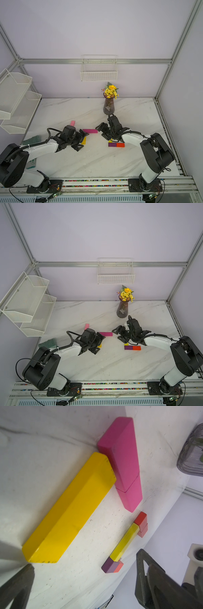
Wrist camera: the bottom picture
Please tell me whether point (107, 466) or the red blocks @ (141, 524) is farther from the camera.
The red blocks @ (141, 524).
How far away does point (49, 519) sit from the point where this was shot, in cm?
Approximately 8.1 cm.
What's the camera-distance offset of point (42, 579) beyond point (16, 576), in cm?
Approximately 4.4 cm.
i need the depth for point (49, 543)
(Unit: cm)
Approximately 8.2 cm.
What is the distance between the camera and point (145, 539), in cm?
Approximately 53.1 cm.
